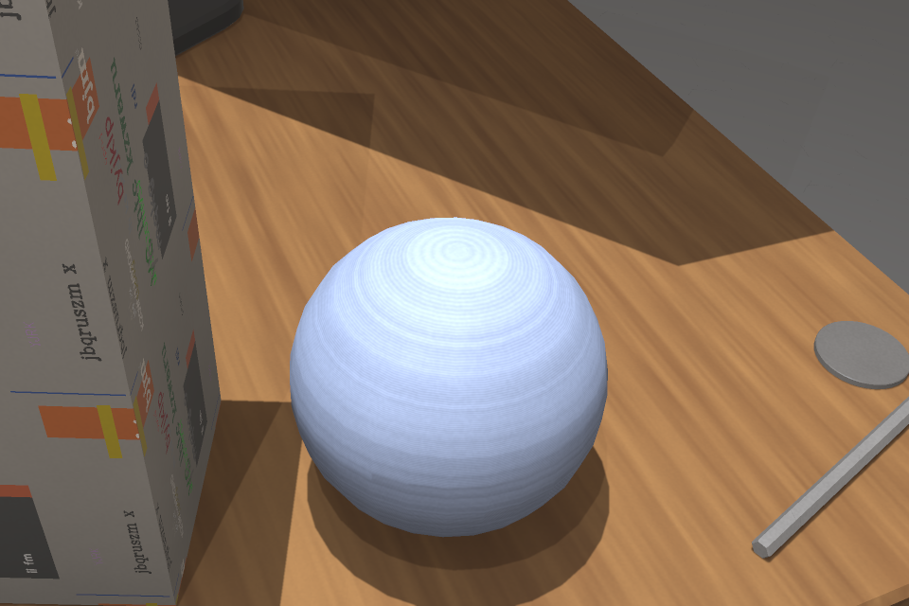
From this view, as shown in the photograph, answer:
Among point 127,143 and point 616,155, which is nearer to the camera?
point 127,143

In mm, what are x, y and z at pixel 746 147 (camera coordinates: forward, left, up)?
(1772, -505, 269)

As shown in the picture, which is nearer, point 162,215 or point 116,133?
point 116,133

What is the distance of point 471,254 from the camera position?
0.195m

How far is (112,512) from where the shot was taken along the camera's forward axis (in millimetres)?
188

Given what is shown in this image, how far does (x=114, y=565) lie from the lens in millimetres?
199

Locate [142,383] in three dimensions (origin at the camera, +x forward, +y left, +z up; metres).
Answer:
(0.176, 0.054, -0.014)

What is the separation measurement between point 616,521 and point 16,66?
15.9 centimetres

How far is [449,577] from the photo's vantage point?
21.8cm

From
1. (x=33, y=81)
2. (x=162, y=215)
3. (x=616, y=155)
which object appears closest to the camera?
(x=33, y=81)

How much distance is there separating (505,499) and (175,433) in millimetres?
66

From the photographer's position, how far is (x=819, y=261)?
310 mm

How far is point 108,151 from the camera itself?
0.151 meters

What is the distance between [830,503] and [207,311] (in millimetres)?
151

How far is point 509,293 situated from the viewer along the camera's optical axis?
19.1cm

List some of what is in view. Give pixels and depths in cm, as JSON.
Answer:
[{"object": "coin", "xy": [862, 354], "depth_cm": 27.6}]

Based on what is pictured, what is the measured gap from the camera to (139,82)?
167 millimetres
